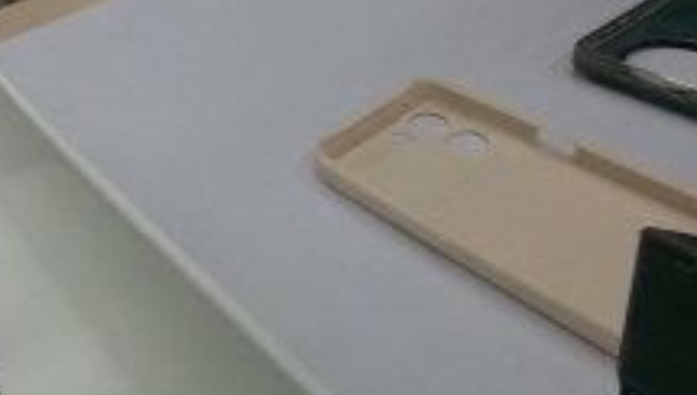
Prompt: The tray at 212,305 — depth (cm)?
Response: 12.5 centimeters

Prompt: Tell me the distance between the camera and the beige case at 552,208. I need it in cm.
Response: 27.9 centimeters

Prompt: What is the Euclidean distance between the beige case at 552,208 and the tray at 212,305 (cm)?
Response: 18.4 centimeters

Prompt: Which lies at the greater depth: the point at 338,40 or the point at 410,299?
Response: The point at 338,40

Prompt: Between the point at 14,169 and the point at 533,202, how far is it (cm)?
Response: 18.9 centimeters

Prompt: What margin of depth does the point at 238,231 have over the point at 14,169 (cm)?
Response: 5.5 centimeters

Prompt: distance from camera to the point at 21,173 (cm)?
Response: 20.4 centimeters

